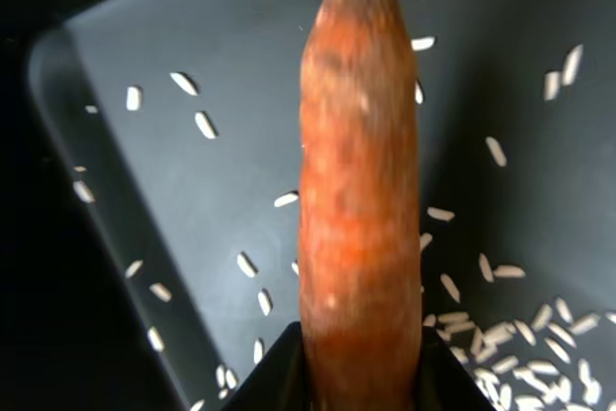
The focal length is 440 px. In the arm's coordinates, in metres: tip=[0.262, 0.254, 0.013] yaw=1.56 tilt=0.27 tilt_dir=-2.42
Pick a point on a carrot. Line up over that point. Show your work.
Carrot: at (358, 256)
Spot straight below the gripper: (357, 347)
Error right in the image ~ 0.004 m
Error up in the image ~ 0.029 m
Image right, in the arm's axes = (cos(yaw), sin(yaw)) = (cos(1.56), sin(1.56)) = (0.011, 1.000)
Image up, in the arm's axes = (-sin(yaw), cos(yaw)) = (-1.000, 0.011)
Move = error right * image right + error up * image up = 0.004 * (0.011, 1.000) + 0.029 * (-1.000, 0.011) = (-0.029, 0.004) m
Target = tip + move = (0.262, 0.254) + (-0.029, 0.004) = (0.233, 0.258) m
Length of the move = sqrt((-0.029)**2 + 0.004**2) = 0.029 m
Lined up before moving (within 0.02 m)? 0.029 >= 0.02, so no
